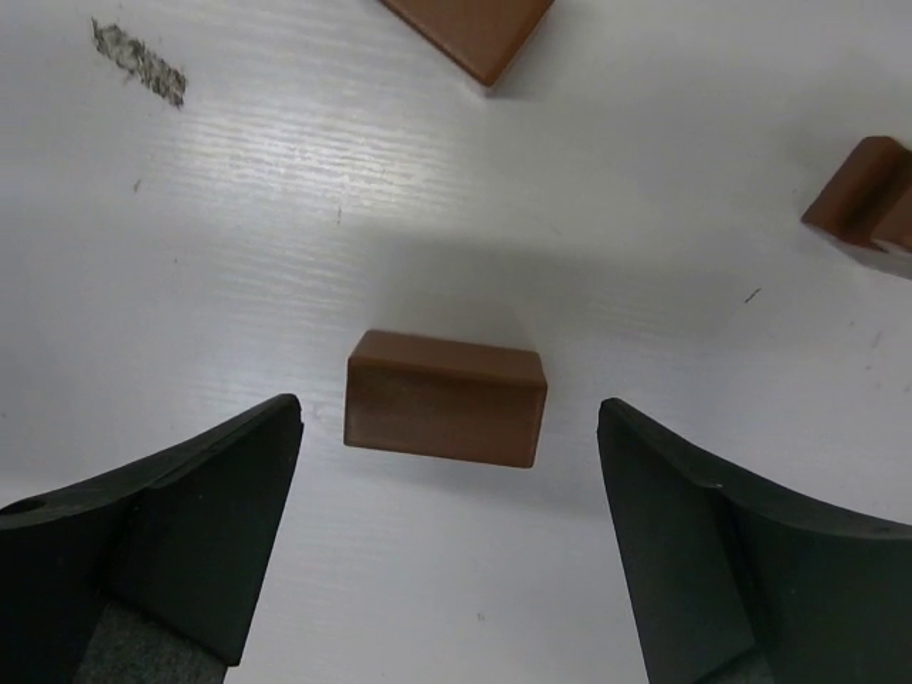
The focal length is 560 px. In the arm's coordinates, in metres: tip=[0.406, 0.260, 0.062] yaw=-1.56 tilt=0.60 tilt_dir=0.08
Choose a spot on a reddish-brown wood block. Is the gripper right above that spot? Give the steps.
Reddish-brown wood block: pixel (422, 395)
Where the gripper would land: (451, 388)
Offset right in the picture ~ -0.009 m
Offset up in the picture ~ -0.002 m
Picture right, in the arm's axes = (cos(yaw), sin(yaw)) = (cos(-1.56), sin(-1.56)) = (0.011, -1.000)
Picture up, in the arm's axes = (-sin(yaw), cos(yaw)) = (1.000, 0.011)
Move = offset right * picture right + offset up * picture up = -0.009 * (0.011, -1.000) + (-0.002) * (1.000, 0.011) = (-0.002, 0.009) m
Goal = tip + move = (0.406, 0.260) + (-0.002, 0.009) = (0.404, 0.269) m
Distance to move = sqrt((-0.002)**2 + 0.009**2) = 0.009 m
Lined up (within 0.02 m)? 0.009 < 0.02, so yes
